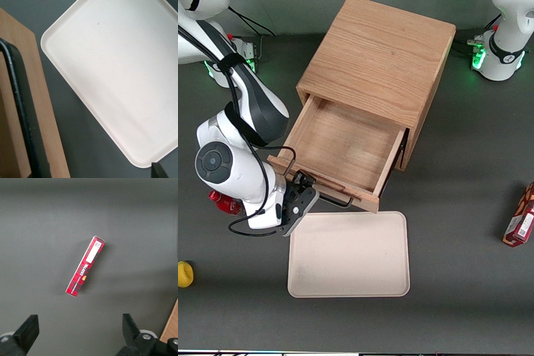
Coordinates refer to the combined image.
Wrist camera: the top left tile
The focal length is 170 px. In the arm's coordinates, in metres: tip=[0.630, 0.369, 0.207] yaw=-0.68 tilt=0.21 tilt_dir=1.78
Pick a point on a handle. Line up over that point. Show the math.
Handle: pixel (19, 102)
Where the gripper would land: (123, 131)
Offset right in the image ≈ -0.038 m
Offset up in the image ≈ 0.057 m
Image right, in the arm's axes = (cos(yaw), sin(yaw)) = (cos(-0.68), sin(-0.68)) = (0.778, -0.629)
Image up, in the arm's axes = (-sin(yaw), cos(yaw)) = (0.629, 0.778)
Move = offset right * image right + offset up * image up = -0.038 * (0.778, -0.629) + 0.057 * (0.629, 0.778) = (0.006, 0.068) m
New position = tip + move = (0.630, 0.369) + (0.006, 0.068) = (0.636, 0.437) m
Distance to move = sqrt(0.006^2 + 0.068^2) = 0.068 m
Lined up already (within 0.02 m)? 0.068 >= 0.02, so no
